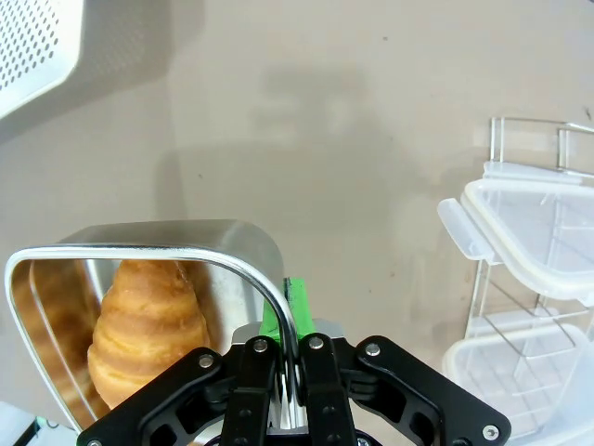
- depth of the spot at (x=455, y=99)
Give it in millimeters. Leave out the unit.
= 265
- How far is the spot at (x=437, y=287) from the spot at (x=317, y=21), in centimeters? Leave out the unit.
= 26.6
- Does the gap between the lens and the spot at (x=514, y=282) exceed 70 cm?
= no
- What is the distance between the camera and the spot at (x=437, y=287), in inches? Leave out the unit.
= 11.9
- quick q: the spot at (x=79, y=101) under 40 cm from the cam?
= yes
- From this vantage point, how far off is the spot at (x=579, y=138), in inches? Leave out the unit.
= 10.5
